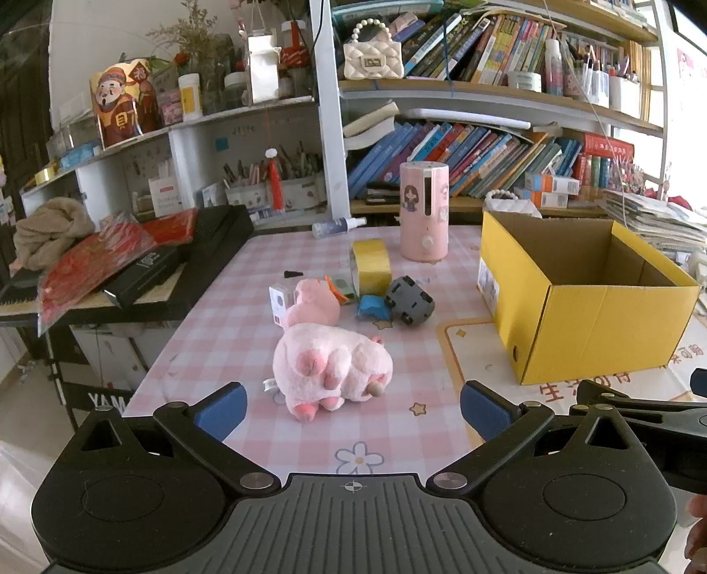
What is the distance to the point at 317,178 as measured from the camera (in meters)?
0.839

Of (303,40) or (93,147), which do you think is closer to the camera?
(303,40)

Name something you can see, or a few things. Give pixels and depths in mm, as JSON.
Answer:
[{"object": "pink plush", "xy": [332, 367], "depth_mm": 267}]

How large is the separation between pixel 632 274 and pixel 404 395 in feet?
1.272

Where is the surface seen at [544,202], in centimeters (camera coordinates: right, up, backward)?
(47.0, 25.5, -69.9)

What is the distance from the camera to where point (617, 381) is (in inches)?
11.09

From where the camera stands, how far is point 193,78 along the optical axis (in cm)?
60.2

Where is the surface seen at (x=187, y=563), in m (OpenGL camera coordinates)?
(-0.026, -0.041, -0.035)

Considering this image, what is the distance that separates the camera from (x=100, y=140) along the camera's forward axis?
0.624m

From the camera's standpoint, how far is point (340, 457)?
25.8cm

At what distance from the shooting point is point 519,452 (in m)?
0.068

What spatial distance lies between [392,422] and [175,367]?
0.270m

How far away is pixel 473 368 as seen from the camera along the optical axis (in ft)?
1.098

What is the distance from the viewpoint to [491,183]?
0.742m

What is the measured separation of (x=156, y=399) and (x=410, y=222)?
456mm

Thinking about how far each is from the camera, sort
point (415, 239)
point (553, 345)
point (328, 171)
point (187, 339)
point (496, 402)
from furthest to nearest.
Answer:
point (328, 171)
point (415, 239)
point (187, 339)
point (553, 345)
point (496, 402)

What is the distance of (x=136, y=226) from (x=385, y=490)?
0.857 metres

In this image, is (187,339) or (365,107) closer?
(187,339)
